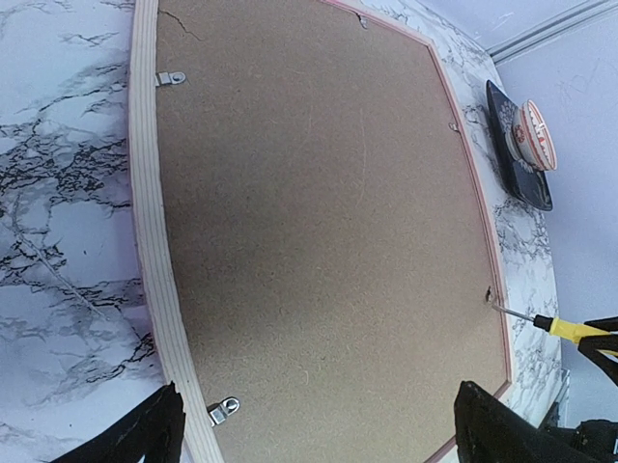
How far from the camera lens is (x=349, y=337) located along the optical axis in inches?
7.45

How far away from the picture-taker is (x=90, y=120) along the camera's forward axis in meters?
0.136

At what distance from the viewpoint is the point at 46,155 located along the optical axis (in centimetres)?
12.1

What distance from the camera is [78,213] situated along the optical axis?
0.421 ft

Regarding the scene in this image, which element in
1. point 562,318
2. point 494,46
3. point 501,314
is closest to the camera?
point 501,314

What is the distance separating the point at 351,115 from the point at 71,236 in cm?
19.7

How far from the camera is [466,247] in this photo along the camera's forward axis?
0.285 metres

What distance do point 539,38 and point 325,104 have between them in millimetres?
644

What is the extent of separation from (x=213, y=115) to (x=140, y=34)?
7.0cm

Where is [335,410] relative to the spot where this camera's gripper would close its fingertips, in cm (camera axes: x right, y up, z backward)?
(1.1, -4.9, -8.1)

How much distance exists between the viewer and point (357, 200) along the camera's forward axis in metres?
0.213

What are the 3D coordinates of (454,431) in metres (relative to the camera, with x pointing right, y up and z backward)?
(0.123, -0.171, -0.235)

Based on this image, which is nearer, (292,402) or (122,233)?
(122,233)

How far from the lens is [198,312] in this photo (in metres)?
0.144

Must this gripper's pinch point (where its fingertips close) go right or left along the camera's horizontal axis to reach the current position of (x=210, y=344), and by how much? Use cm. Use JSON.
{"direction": "left", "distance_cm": 5.1}

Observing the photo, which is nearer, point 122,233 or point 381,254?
point 122,233

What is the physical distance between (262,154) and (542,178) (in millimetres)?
534

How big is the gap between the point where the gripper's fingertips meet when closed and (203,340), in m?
0.073

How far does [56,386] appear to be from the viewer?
0.350 ft

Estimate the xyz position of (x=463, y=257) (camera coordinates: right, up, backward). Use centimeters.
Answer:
(13.6, -1.7, -27.8)

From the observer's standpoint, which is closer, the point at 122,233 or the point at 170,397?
the point at 170,397

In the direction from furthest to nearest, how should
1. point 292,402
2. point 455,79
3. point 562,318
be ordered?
point 562,318
point 455,79
point 292,402

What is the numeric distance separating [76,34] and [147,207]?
0.419 feet

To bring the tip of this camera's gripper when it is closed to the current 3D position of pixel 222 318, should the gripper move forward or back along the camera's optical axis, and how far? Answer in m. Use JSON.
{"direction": "forward", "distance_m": 0.057}

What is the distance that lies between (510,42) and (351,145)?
2.072 feet

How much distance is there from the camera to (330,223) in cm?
19.7

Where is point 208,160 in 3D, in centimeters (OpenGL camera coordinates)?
(-5.6, 4.0, -16.0)
